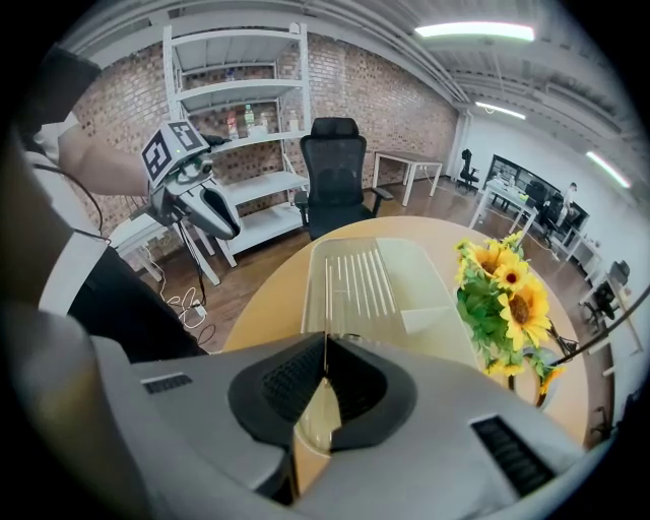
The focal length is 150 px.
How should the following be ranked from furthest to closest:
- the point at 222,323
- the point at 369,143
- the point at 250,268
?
the point at 369,143 → the point at 250,268 → the point at 222,323

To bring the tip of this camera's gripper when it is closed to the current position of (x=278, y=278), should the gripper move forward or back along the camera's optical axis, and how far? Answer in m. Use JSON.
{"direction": "forward", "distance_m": 0.206}

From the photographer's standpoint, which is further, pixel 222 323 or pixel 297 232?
pixel 297 232

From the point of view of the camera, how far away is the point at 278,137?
3.138 ft

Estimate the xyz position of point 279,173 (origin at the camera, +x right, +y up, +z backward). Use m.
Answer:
(-0.520, 0.961, -1.603)

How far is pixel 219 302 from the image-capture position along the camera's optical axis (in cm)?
109.4

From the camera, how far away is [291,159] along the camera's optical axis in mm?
1711

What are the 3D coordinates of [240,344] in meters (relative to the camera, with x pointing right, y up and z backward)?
(-0.138, -0.144, -0.210)

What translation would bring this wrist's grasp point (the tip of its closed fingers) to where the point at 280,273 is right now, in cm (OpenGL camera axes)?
(-8.8, 1.5, -21.6)

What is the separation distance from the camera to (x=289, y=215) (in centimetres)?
169.3

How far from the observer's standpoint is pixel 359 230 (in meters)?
0.441

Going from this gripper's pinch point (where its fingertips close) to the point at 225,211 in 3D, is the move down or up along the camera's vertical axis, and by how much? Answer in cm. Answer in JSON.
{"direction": "up", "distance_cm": 12.9}

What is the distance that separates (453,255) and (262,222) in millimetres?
1676

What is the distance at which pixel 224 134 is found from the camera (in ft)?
3.762

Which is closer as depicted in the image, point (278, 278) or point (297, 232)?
point (278, 278)

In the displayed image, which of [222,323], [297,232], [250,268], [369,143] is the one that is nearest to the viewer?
[222,323]

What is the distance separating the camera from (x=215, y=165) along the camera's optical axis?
1282 millimetres

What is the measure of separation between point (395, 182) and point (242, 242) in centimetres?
320.5

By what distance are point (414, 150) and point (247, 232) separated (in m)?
3.723

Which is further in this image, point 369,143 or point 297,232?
point 369,143

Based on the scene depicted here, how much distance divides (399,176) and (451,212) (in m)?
1.373

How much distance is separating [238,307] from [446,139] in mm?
5971

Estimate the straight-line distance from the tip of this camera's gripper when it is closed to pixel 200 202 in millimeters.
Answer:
233

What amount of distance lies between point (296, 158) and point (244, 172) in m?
0.658

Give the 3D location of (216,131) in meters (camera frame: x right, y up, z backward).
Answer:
(-1.084, 1.254, -1.084)

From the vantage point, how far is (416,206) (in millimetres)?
2276

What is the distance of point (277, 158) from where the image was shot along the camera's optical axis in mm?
1608
